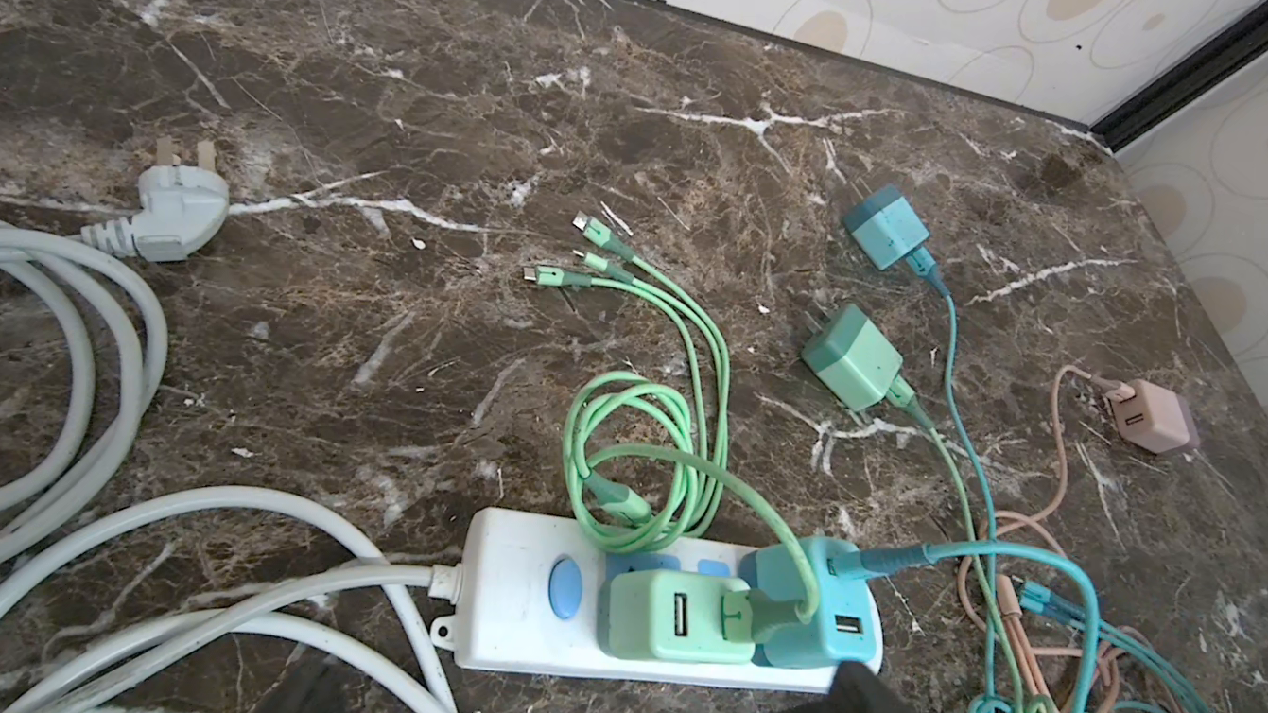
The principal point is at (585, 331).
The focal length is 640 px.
What is the 3D position of the pink plug relative to the camera, given as x, y, z in inches with axes x right, y down, z forward?
16.1, 2.0, 17.8
The camera defines the axes x right, y down, z forward. What's the position of the white power strip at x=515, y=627 relative to it in inches?
-0.9, 3.8, 9.0
